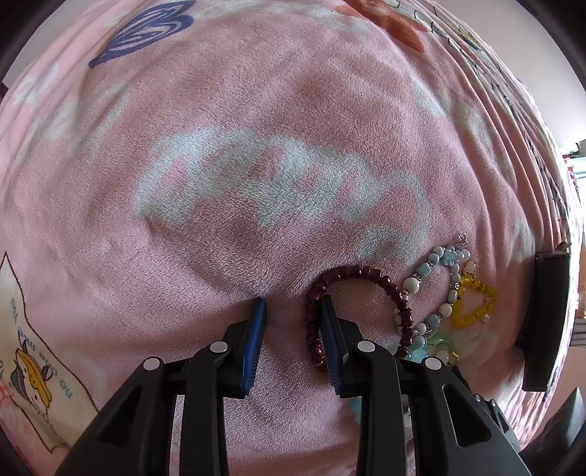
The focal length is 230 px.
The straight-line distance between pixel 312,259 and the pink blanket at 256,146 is six centimetres.
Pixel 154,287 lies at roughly nine centimetres from the camera.
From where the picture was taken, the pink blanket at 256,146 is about ten centimetres away.
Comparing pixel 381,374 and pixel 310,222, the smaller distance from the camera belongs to pixel 381,374.
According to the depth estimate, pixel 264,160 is ten centimetres from the camera.
